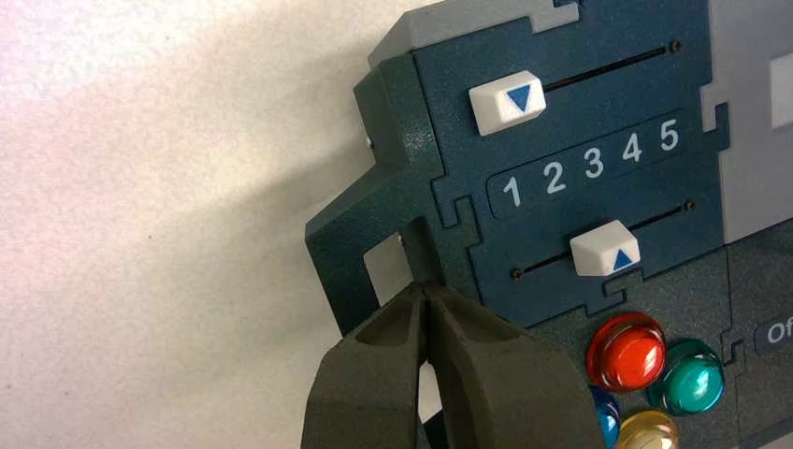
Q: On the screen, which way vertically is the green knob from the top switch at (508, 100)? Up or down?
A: Down.
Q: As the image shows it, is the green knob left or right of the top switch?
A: Right.
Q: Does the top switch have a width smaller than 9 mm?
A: Nope.
